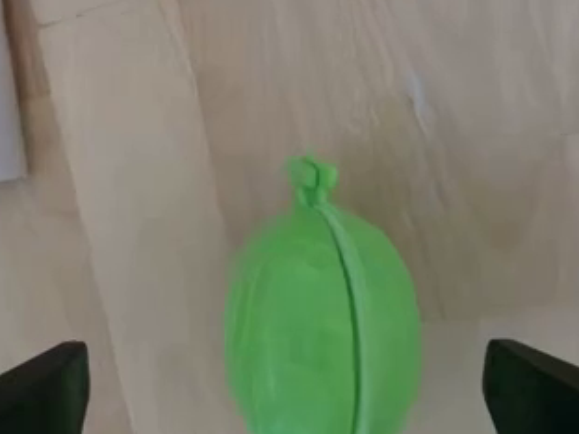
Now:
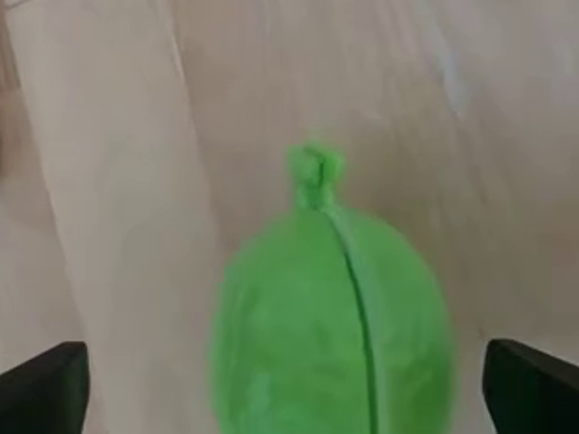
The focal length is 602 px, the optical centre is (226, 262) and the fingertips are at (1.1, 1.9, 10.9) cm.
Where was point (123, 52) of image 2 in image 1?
[144, 71]
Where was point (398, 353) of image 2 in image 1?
[377, 325]
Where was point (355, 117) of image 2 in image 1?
[341, 132]
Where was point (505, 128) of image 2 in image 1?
[462, 146]
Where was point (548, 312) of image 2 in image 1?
[495, 293]
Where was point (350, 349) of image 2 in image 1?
[341, 325]
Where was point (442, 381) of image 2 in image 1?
[413, 345]
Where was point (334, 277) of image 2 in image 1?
[329, 267]
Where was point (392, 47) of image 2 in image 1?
[372, 73]
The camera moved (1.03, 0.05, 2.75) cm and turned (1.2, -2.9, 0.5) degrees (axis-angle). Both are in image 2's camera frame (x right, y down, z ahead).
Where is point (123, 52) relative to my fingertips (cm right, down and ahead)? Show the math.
Same point in image 1: (144, 71)
Lens distortion: small
Corrected for the turn = (144, 71) rotated by (-1.2, 2.9, -0.5) degrees = (174, 86)
Parallax in x = 174 - 123 = 51 px
Pixels from centre = 174 - 226 = -52 px
Depth = (focal length * move right - pixels from centre * move ahead) / parallax = (602 * 1.03 - (-52) * 2.75) / 51 = (620.06 - (-143)) / 51 = 763.06 / 51 = 15.0 cm
Right of the camera = (x - centre x) * depth / focal length = (123 - 226) * 15.0 / 602 = -2.6 cm
Down from the camera = (y - centre y) * depth / focal length = (52 - 262) * 15.0 / 602 = -5.2 cm
From the fingertips = (right, down, depth) - fingertips = (-2.6, -5.2, 15.0) - (1.1, 1.9, 10.9) = (-3.7, -7.1, 4.1) cm
Between the fingers? no
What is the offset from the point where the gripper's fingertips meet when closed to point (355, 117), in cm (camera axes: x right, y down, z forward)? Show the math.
Same point in image 1: (341, 132)
Lens distortion: small
Corrected for the turn = (341, 132) rotated by (-1.2, 2.9, -0.5) degrees = (371, 143)
Parallax in y = 143 - 117 = 26 px
Pixels from centre = 143 - 262 = -119 px
Depth = (focal length * move down - pixels from centre * move ahead) / parallax = (602 * 0.05 - (-119) * 2.75) / 26 = (30.1 - (-327.25)) / 26 = 357.35 / 26 = 13.7 cm
Right of the camera = (x - centre x) * depth / focal length = (355 - 226) * 13.7 / 602 = 2.9 cm
Down from the camera = (y - centre y) * depth / focal length = (117 - 262) * 13.7 / 602 = -3.3 cm
From the fingertips = (right, down, depth) - fingertips = (2.9, -3.3, 13.7) - (1.1, 1.9, 10.9) = (1.8, -5.2, 2.8) cm
Between the fingers? no
